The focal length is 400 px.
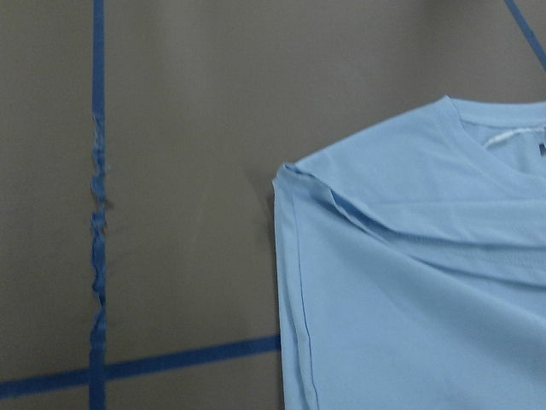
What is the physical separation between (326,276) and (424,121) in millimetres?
158

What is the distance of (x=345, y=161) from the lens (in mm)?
311

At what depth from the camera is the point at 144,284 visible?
0.881ft

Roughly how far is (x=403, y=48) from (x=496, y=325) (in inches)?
9.72

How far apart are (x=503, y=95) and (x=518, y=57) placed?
0.050 meters

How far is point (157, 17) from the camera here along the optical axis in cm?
36.9

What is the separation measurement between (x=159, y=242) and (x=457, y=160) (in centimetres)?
23.7

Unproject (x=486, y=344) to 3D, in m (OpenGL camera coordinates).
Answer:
(0.139, -0.090, -0.258)

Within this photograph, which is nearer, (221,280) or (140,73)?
(221,280)

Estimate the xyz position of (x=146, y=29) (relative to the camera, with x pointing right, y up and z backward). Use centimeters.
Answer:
(-11.6, 16.3, -36.3)

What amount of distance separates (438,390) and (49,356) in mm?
245

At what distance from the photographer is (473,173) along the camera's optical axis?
31.0cm

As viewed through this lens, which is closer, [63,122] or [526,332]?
[526,332]

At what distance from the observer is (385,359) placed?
0.253 m

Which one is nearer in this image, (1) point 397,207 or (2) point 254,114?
(1) point 397,207

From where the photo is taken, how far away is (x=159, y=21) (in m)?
0.367

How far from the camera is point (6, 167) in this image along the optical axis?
30.1 centimetres

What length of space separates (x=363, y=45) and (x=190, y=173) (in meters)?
0.199

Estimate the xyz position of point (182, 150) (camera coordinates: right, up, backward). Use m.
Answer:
(-0.072, 0.044, -0.312)

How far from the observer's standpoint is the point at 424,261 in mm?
281

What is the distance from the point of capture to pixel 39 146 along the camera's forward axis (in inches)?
12.19

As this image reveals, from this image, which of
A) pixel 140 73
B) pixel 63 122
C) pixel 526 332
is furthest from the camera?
pixel 140 73

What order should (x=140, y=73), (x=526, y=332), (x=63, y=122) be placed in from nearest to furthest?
(x=526, y=332) → (x=63, y=122) → (x=140, y=73)
